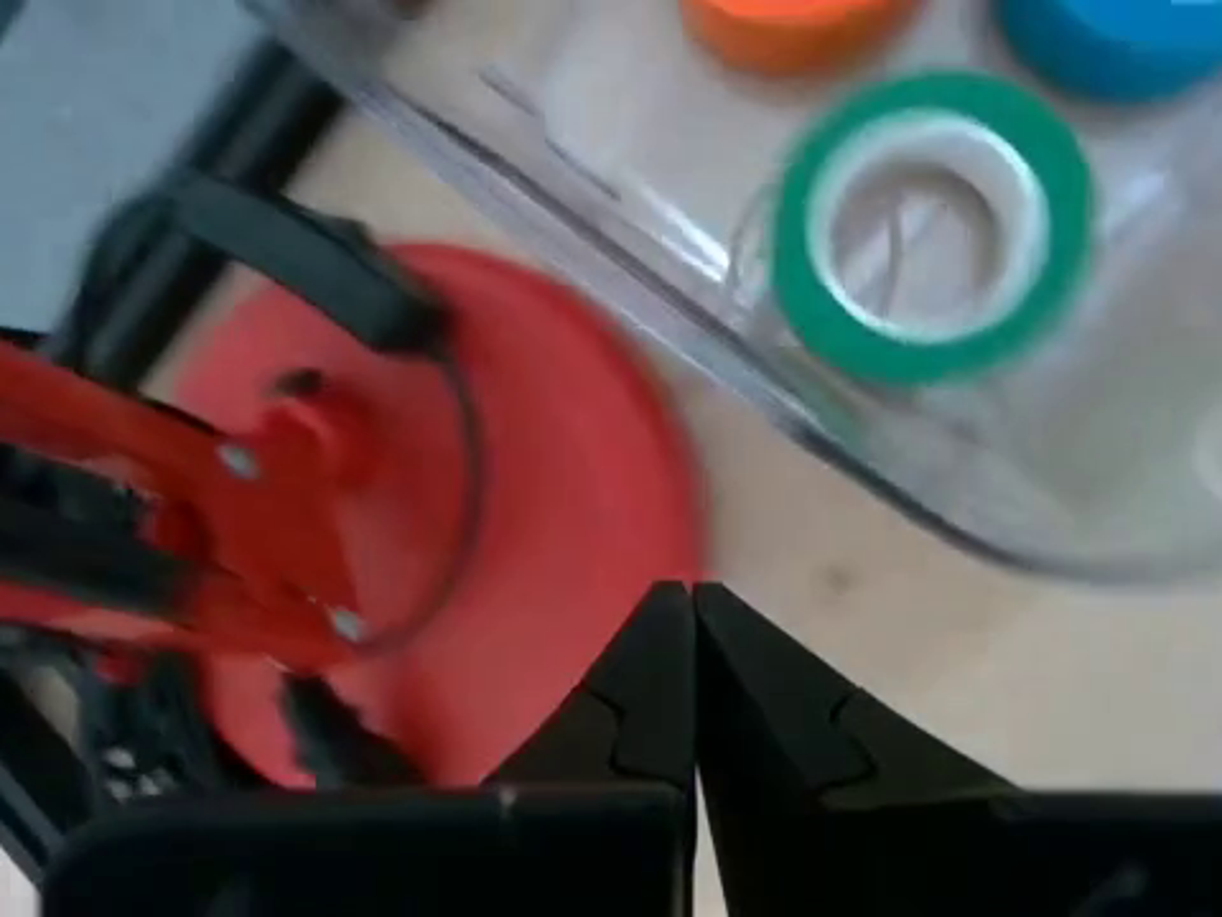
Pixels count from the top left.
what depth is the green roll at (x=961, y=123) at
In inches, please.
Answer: approximately 6.1 in
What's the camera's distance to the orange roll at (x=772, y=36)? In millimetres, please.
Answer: approximately 177 mm
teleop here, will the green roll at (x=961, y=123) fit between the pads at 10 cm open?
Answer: yes
